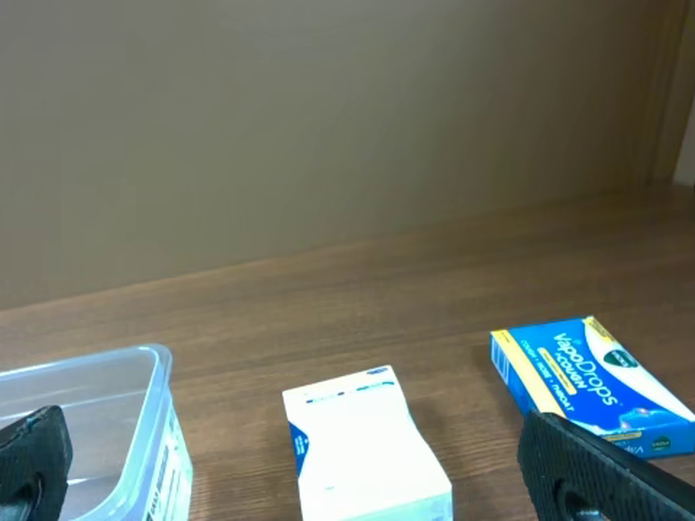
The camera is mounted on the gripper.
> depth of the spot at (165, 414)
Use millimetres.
roughly 260 millimetres
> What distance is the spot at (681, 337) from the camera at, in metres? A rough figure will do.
roughly 0.39 metres
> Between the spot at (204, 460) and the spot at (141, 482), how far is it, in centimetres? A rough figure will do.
roughly 14 centimetres
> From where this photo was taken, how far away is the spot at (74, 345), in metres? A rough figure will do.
roughly 0.49 metres
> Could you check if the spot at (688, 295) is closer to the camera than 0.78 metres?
yes
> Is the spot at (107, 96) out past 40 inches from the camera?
no
